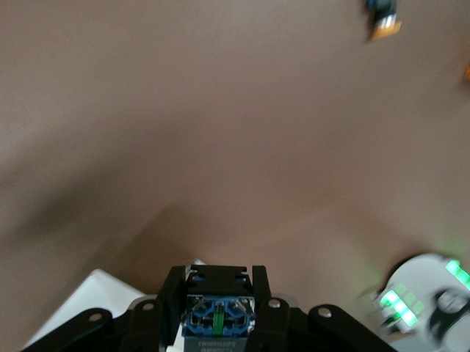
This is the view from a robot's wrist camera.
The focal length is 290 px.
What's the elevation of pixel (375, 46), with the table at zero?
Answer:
0.0 inches.
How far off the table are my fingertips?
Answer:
13.0 inches.
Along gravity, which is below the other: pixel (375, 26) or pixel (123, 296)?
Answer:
Pixel (375, 26).
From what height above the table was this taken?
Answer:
18.1 inches.
